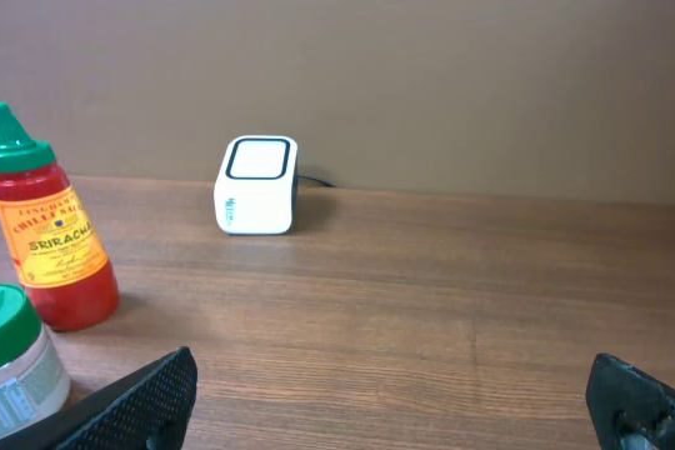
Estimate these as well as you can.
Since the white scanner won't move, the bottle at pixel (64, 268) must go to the right in the image to meet it.
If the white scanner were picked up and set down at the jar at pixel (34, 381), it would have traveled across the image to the left.
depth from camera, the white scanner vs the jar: farther
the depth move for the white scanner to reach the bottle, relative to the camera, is closer
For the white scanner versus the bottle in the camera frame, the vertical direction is up.
